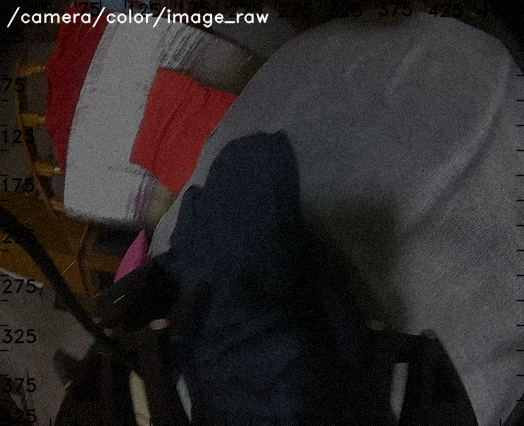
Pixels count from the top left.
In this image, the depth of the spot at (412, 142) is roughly 0.104 m.
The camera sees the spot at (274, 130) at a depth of 0.251 m.
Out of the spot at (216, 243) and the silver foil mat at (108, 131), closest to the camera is the spot at (216, 243).
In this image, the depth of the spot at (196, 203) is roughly 0.344 m.
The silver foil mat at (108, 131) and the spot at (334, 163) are 0.855 m apart.
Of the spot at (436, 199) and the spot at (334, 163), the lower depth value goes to the spot at (436, 199).
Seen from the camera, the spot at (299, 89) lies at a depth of 0.224 m.
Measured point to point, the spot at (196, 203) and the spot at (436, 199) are 0.344 m apart.
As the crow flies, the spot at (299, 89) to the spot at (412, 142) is 0.185 m.
